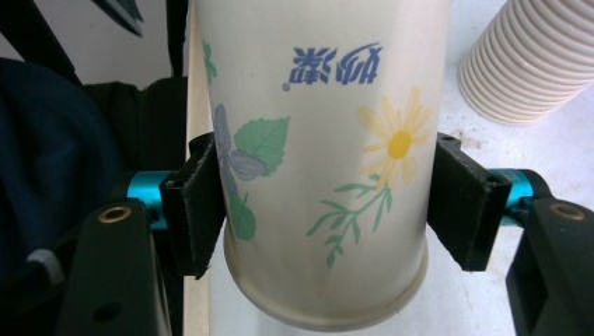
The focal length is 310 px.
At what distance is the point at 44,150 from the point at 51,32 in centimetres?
24.3

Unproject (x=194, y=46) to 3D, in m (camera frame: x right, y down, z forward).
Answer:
(-0.080, -0.094, 0.237)

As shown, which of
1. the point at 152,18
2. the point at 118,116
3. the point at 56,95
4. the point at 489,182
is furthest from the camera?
the point at 152,18

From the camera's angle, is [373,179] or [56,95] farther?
[56,95]

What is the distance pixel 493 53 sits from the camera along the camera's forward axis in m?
0.196

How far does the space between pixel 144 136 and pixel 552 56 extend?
1.106 ft

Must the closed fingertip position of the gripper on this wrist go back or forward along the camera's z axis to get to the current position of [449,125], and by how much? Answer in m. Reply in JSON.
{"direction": "forward", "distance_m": 0.104}

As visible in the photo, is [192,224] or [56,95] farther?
[56,95]

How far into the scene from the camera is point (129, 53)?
1.009 meters

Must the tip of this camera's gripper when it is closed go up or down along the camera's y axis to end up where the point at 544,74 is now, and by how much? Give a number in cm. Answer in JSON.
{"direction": "up", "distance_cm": 6.1}

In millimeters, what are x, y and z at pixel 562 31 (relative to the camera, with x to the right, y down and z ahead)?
(139, -71, 158)

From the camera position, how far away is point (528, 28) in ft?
0.558

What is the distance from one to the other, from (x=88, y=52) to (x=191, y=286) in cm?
114.2

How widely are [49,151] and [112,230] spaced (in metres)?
0.247

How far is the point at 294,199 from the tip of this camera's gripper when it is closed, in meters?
0.040

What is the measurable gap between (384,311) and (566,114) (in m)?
0.238

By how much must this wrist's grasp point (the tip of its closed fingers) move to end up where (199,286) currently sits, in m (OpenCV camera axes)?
(-0.062, 0.059, 0.054)

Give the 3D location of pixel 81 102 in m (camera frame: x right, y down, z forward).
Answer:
(-0.207, -0.062, 0.291)

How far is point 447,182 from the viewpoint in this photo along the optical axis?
8.4 cm

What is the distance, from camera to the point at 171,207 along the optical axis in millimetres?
73

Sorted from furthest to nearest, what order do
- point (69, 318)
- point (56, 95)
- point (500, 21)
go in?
point (56, 95), point (500, 21), point (69, 318)

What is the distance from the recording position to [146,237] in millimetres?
62

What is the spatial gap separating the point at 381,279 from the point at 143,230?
0.062 meters

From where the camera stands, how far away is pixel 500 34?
0.188 meters

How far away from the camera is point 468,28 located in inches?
10.14

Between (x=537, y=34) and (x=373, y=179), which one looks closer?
(x=373, y=179)

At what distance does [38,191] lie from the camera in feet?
0.730
